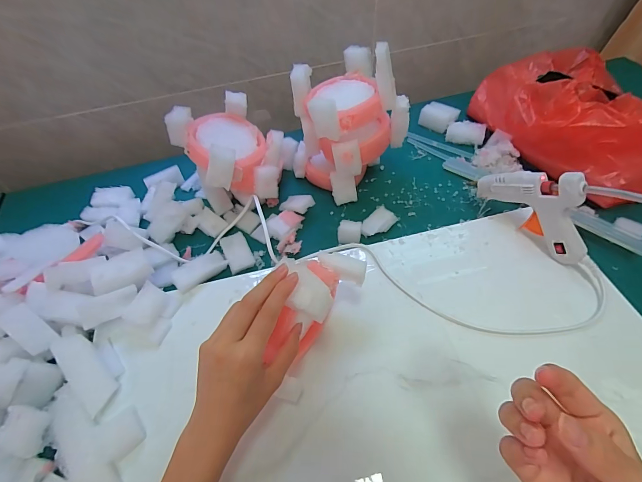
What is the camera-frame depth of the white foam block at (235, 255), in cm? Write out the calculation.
Edges: (230, 235), (244, 269)
Real span across the view ≈ 5.0 cm
Span in the image = √((244 − 230)² + (269 − 235)²) = 37 px
Focal length ≈ 340 px
Depth = focal length × real span ÷ span in the image = 340 × 5.0 ÷ 37 = 45.9 cm
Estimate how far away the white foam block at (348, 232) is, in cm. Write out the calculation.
Edges: (346, 219), (346, 244)
Real span across the view ≈ 3.3 cm
Span in the image = 244 − 219 = 25 px
Depth = focal length × real span ÷ span in the image = 340 × 3.3 ÷ 25 = 44.9 cm
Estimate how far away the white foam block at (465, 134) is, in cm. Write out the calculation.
Edges: (446, 130), (485, 135)
Real span across the view ≈ 6.6 cm
Span in the image = √((485 − 446)² + (135 − 130)²) = 39 px
Depth = focal length × real span ÷ span in the image = 340 × 6.6 ÷ 39 = 57.5 cm
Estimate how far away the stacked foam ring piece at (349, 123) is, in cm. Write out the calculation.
Edges: (349, 46), (349, 203)
Real span across the view ≈ 21.8 cm
Span in the image = 203 − 46 = 157 px
Depth = focal length × real span ÷ span in the image = 340 × 21.8 ÷ 157 = 47.2 cm
